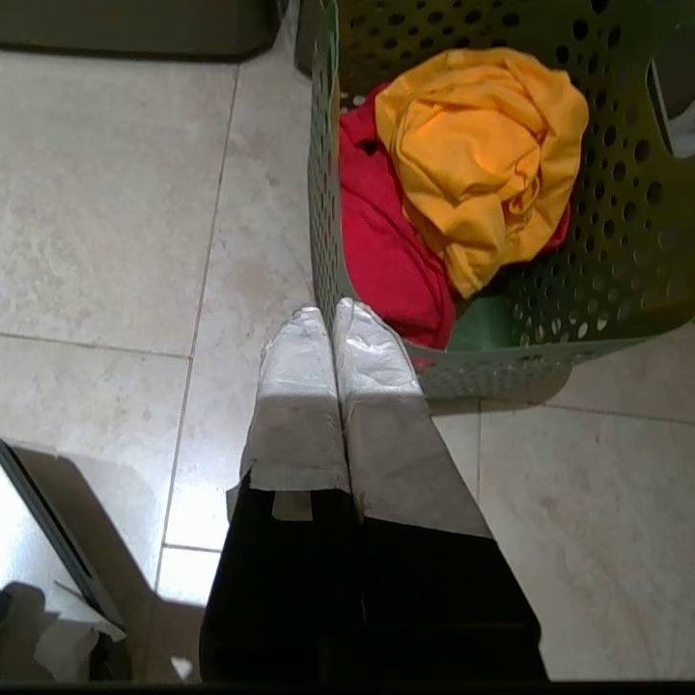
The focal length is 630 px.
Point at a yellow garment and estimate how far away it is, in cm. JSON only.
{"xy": [480, 114], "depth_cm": 56.4}
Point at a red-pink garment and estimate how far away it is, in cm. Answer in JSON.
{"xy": [398, 273], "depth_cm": 63.2}
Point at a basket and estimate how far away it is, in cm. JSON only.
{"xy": [617, 288], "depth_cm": 54.8}
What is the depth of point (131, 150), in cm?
79.2
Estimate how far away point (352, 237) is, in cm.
62.0
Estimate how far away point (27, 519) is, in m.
0.409
